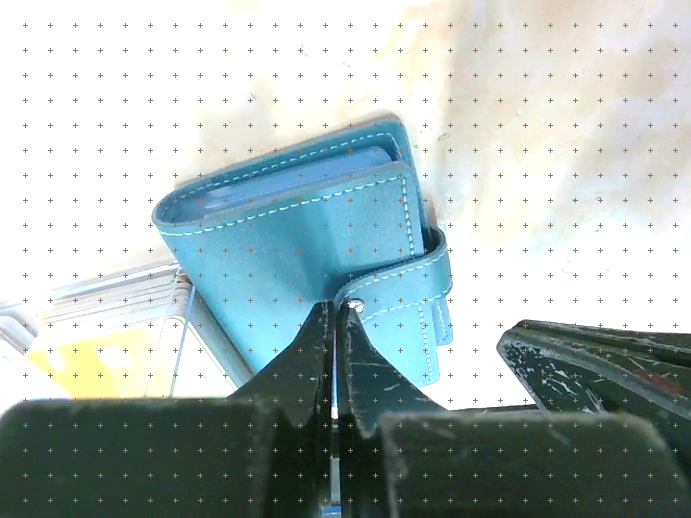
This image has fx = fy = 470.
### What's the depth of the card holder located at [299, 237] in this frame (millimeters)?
135mm.

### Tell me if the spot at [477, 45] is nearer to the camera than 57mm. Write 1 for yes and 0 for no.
0

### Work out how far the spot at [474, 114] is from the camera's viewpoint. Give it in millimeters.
133mm.

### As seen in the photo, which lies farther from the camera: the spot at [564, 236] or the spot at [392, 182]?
The spot at [564, 236].

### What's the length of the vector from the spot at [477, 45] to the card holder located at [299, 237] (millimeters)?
70mm.

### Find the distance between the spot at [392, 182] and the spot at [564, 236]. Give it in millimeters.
77mm.

